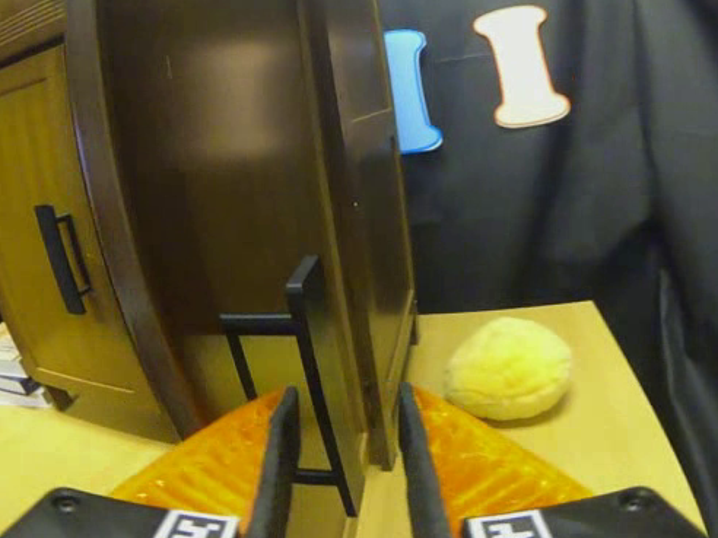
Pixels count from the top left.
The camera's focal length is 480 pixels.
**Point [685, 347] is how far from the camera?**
811 mm

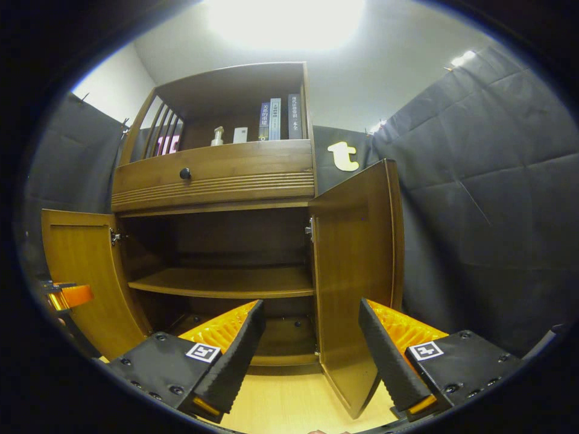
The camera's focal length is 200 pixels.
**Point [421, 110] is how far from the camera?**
669 mm

